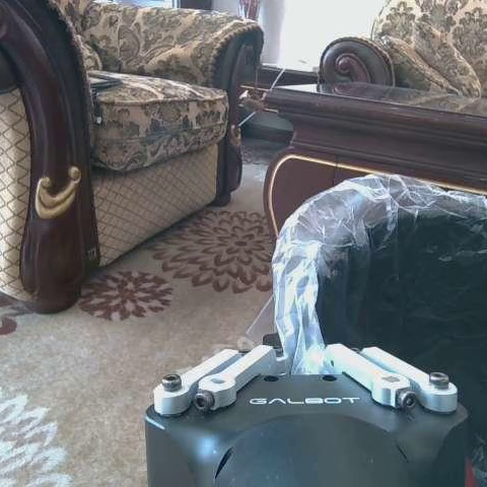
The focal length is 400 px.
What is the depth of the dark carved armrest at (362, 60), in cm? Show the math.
Real size ≈ 29.9 cm
Edge pixels: (321, 59), (391, 62)
Size in the image = √((391 − 321)² + (62 − 59)²) = 70 px
Depth = focal length × real size / size in the image = 400 × 29.9 / 70 = 170.9 cm
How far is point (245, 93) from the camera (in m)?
1.513
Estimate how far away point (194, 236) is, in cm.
132.3
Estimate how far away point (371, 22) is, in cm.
227.7
